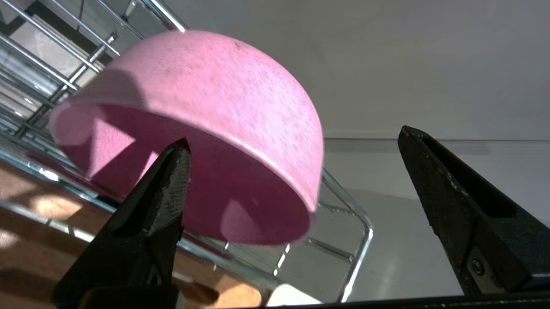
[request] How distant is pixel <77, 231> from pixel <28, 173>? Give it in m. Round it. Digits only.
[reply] 0.03
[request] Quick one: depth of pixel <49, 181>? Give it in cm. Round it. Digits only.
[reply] 10
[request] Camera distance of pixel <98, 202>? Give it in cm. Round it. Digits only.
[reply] 11
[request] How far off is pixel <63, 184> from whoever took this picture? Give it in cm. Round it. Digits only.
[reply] 10
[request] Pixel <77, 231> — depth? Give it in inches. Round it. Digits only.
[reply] 4
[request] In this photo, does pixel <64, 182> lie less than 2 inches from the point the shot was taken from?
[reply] No
